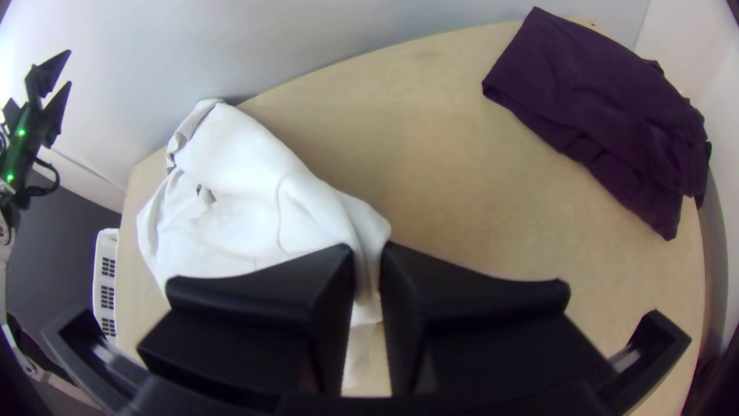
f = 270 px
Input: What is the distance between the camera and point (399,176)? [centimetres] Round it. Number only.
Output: 27
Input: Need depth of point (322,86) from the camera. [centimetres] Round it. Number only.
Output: 36
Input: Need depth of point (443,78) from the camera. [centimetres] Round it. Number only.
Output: 30
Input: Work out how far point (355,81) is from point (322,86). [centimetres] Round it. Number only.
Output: 5
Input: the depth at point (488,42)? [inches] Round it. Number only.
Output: 12
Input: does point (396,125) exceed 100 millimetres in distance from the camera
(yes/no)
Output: yes
